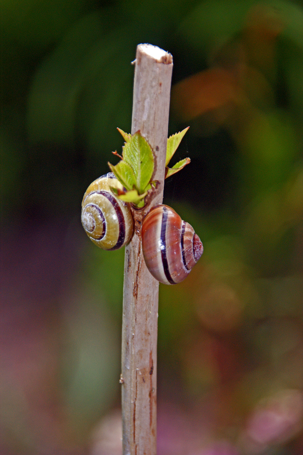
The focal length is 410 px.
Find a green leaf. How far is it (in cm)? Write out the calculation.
Pixel: (139, 160)
Edge pixels: (135, 132), (143, 192)
Size in pixels = √((143 − 135)² + (192 − 132)²) = 61 px
True size ≈ 1.5 cm
Depth = focal length × true size / size in pixels = 410 × 1.5 / 61 = 10.1 cm
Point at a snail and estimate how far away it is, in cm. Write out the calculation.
Pixel: (169, 244)
Edge pixels: (158, 205), (179, 282)
Size in pixels = √((179 − 158)² + (282 − 205)²) = 80 px
True size ≈ 2.2 cm
Depth = focal length × true size / size in pixels = 410 × 2.2 / 80 = 11.3 cm
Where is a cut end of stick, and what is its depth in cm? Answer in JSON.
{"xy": [156, 53], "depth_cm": 10.6}
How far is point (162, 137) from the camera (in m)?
0.111
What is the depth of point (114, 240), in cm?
11.9
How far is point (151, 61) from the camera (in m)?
0.105
